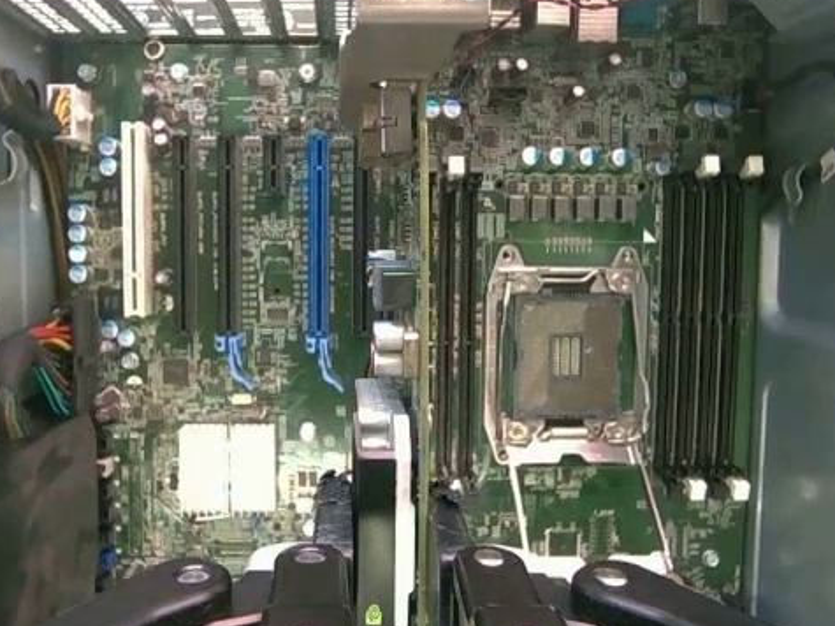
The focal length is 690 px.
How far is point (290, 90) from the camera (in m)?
0.32
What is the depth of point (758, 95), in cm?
31.8
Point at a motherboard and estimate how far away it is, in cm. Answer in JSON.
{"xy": [232, 220], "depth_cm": 31.8}
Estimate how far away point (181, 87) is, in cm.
31.5
